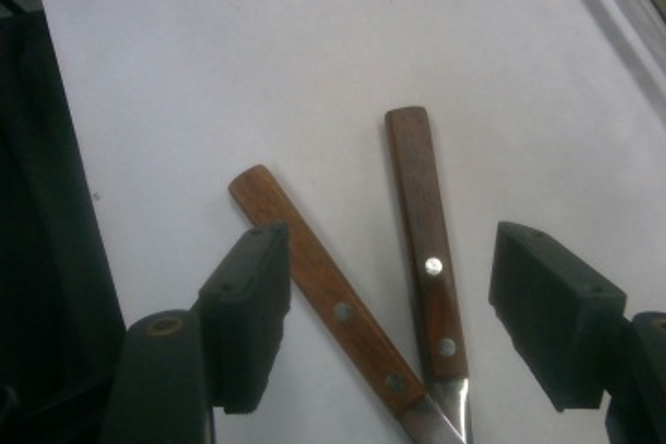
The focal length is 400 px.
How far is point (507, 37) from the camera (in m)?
0.171
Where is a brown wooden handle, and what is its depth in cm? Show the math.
Position in the image: (443, 352)
Edge pixels: (405, 108), (448, 378)
Size in pixels = sqrt((448 - 405)**2 + (378 - 108)**2) = 273 px
Actual size ~ 9.6 cm
Depth = focal length * actual size / size in pixels = 400 * 9.6 / 273 = 14.1 cm
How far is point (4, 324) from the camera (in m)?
0.160
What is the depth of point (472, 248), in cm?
14.9
